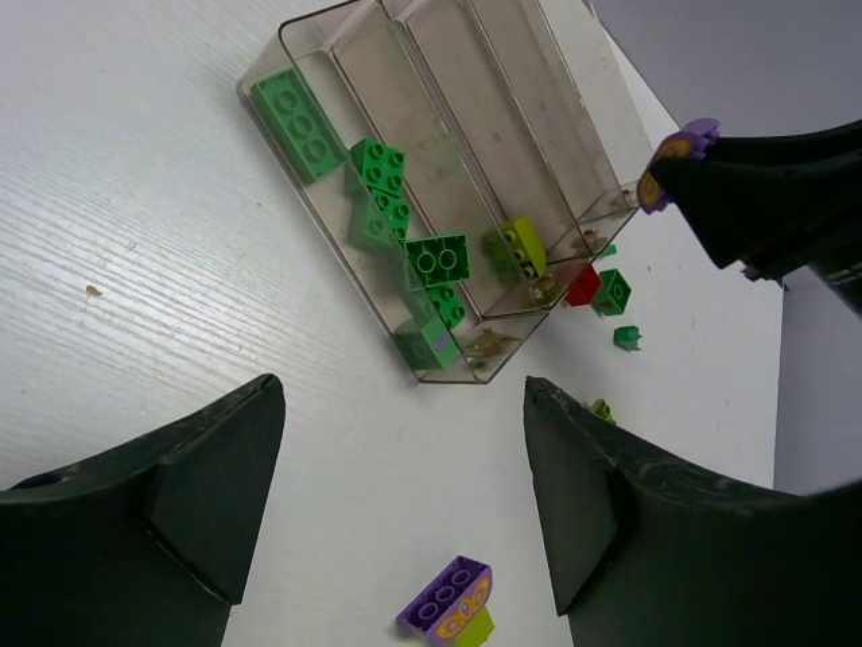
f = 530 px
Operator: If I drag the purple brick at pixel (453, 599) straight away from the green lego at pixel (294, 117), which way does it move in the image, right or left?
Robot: right
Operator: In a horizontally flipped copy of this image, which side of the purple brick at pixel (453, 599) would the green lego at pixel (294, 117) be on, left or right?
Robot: right
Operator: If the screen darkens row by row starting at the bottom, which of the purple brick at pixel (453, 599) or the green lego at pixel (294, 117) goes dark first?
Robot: the purple brick
